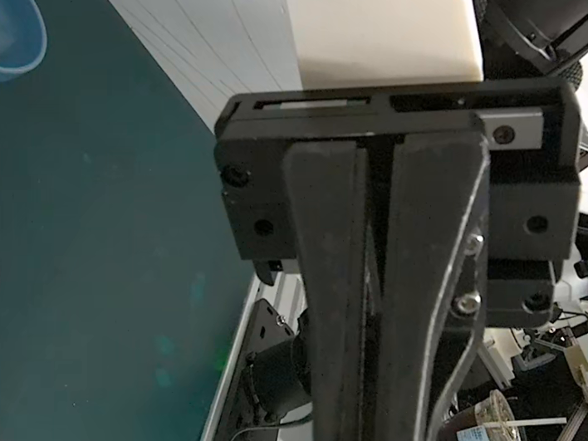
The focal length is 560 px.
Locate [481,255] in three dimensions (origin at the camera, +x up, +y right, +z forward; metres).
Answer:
(-0.008, 0.046, 0.132)

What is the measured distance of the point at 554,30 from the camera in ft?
0.62

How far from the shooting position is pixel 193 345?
539mm

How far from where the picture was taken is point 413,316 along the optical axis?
4.47 inches

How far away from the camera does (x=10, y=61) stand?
0.47 metres

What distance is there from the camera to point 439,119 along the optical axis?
0.433 ft

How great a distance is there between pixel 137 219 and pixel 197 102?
277 mm

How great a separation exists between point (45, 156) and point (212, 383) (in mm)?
234

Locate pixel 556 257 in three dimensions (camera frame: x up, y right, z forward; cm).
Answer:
(-1.0, 7.6, 15.2)

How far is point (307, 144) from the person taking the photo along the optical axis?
0.14 metres

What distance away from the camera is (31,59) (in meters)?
0.47

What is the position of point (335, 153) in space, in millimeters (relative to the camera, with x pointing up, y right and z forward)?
(16, 11, 136)

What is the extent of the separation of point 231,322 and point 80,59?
0.944 ft

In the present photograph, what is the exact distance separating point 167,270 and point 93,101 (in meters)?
0.17

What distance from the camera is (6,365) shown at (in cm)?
38.7

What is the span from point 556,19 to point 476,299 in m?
0.11

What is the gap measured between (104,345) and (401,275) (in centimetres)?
38.3

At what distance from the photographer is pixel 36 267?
1.428ft
